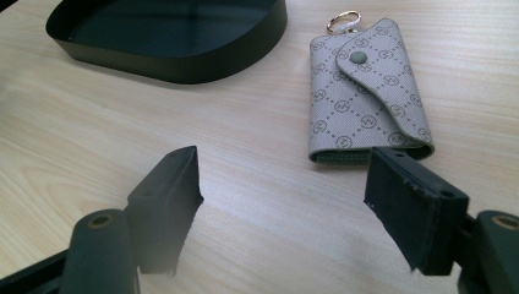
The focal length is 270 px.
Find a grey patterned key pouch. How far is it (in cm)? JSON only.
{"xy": [366, 107], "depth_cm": 15.2}
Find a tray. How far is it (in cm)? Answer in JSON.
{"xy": [175, 41], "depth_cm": 27.3}
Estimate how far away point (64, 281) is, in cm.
4.6
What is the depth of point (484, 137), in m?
0.150
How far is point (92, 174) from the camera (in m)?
0.201
